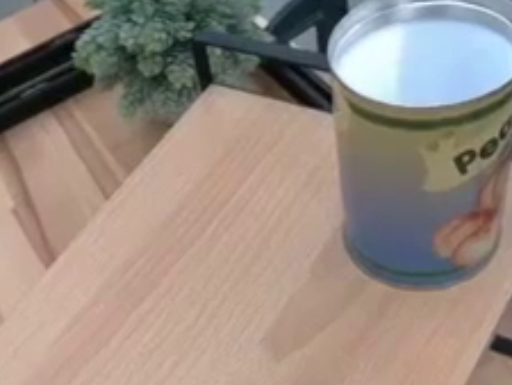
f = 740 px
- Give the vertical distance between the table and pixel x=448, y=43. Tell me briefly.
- It's 10 in up.
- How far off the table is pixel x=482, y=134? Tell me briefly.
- Its height is 9 in.
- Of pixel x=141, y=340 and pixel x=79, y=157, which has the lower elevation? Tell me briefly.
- Pixel x=79, y=157 is lower.
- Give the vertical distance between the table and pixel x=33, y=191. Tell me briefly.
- It's 0 in up.
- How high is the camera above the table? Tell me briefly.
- The camera is at 16 in.
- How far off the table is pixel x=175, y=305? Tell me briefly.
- It's 6 in up.
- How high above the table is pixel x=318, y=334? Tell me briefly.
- Its height is 6 in.
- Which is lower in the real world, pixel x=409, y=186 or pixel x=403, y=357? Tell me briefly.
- It's pixel x=403, y=357.
